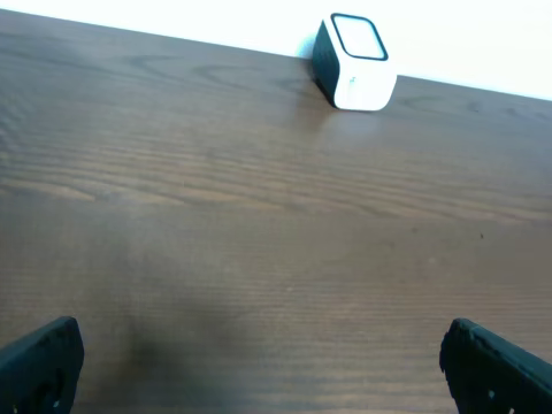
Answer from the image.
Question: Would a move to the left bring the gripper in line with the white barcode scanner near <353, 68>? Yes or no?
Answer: No.

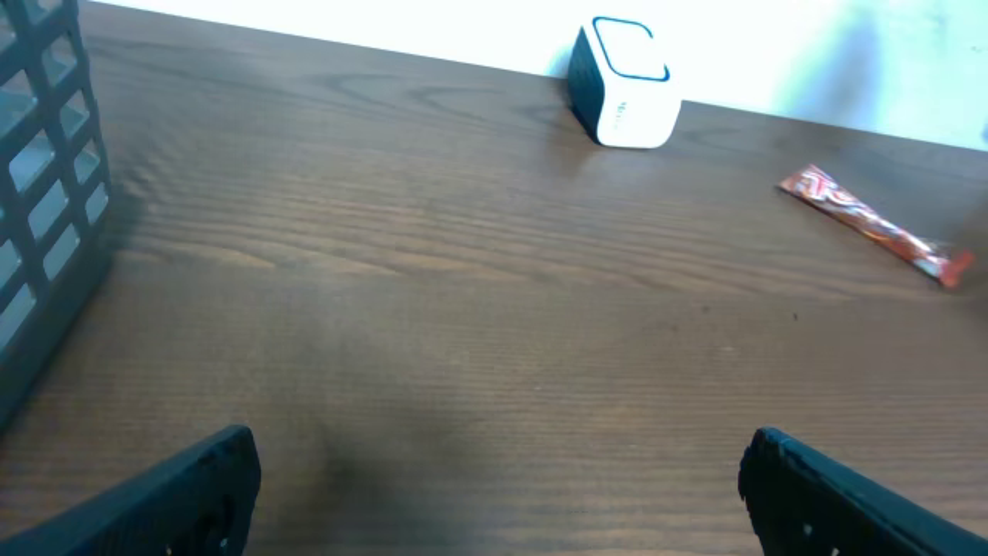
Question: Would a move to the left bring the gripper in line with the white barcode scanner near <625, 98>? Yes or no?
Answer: No.

